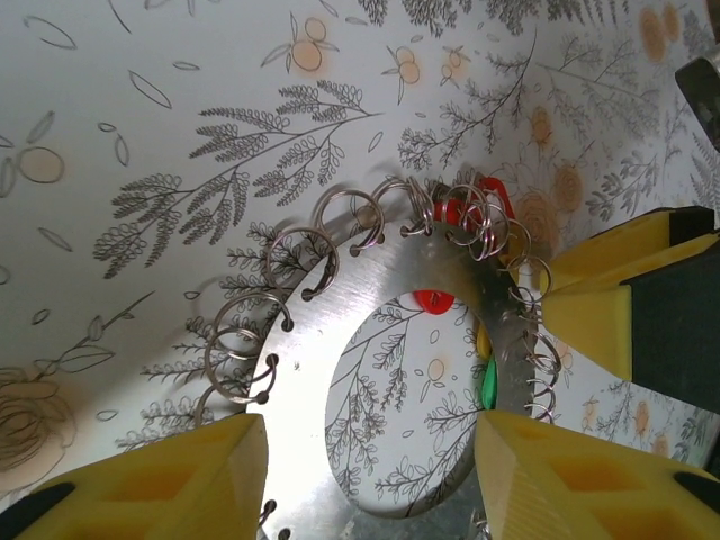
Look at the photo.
I need to know which of pixel (482, 397) and pixel (350, 414) is farther from the camera. Tell me briefly.
Answer:
Pixel (482, 397) lies farther out.
Does pixel (414, 278) sit beyond the 79 mm mark from the camera? Return a boolean.
Answer:
true
Please tell me the depth of pixel (294, 466) as seen from the camera. Roughly is fine. Tell me briefly.
Answer:
I'd estimate 143 mm.
hey which is further back, pixel (144, 215) or pixel (498, 209)
Tell me briefly.
Answer:
Pixel (498, 209) lies farther out.
Report the depth value at pixel (441, 47). Roughly is fine. Tell me briefly.
Answer:
The camera is 192 mm from pixel (441, 47).
